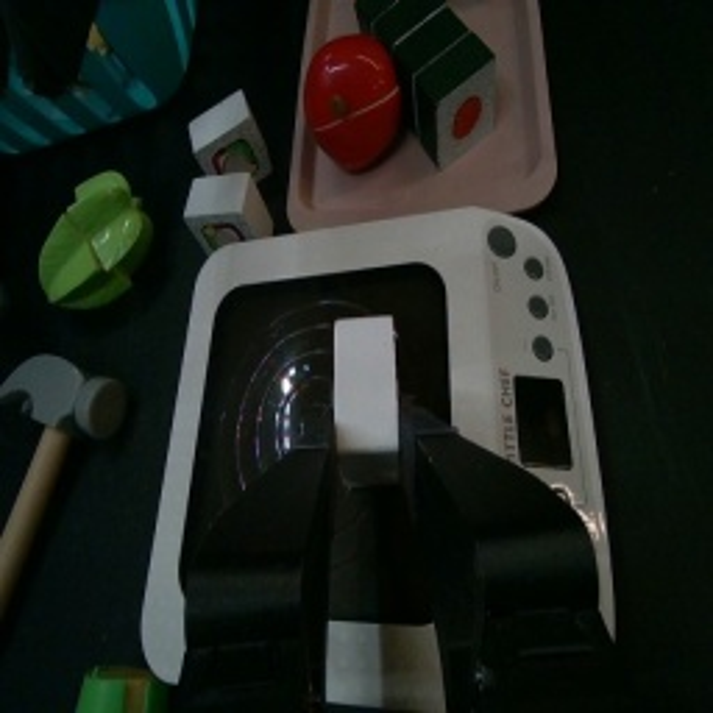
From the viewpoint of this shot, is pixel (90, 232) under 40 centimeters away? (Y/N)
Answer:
Y
